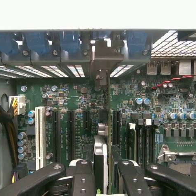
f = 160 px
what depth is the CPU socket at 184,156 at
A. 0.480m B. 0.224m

B

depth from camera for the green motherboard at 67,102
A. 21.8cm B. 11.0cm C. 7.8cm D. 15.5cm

A

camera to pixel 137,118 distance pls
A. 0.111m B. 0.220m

B

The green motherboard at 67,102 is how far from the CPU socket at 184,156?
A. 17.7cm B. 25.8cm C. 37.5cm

A

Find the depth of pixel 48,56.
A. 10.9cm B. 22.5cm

A

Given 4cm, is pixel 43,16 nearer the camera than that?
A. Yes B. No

B

